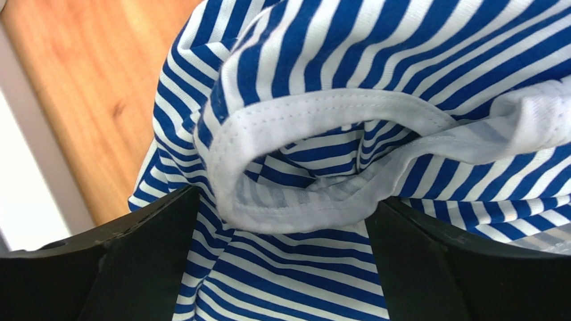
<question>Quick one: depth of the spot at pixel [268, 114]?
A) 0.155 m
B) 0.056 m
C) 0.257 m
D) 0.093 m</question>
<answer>D</answer>
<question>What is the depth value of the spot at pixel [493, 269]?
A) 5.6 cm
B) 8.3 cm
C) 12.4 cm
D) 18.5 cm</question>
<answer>A</answer>
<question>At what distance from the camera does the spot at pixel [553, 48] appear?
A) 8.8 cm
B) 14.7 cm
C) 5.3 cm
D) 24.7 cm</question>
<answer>A</answer>
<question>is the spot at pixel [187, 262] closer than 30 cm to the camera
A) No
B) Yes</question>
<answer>B</answer>
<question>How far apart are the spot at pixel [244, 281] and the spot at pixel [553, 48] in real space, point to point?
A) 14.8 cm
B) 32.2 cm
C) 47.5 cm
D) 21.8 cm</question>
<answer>A</answer>
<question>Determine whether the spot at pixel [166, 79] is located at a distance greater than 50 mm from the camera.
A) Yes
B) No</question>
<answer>A</answer>
